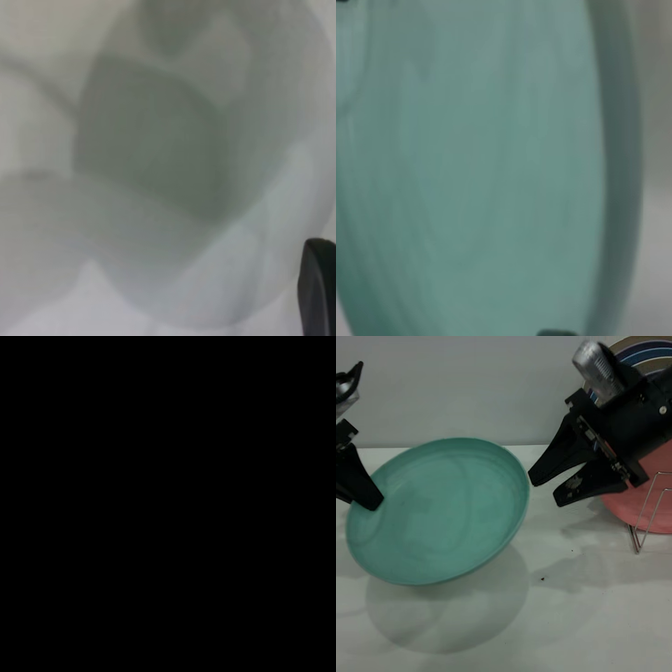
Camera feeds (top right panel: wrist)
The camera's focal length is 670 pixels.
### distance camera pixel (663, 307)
29.0cm

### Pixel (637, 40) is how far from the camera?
29.5cm

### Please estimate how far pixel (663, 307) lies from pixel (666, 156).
6.3cm

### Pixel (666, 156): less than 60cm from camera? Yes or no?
yes

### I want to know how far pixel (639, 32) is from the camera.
29.4cm

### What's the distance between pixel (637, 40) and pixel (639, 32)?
0.3cm

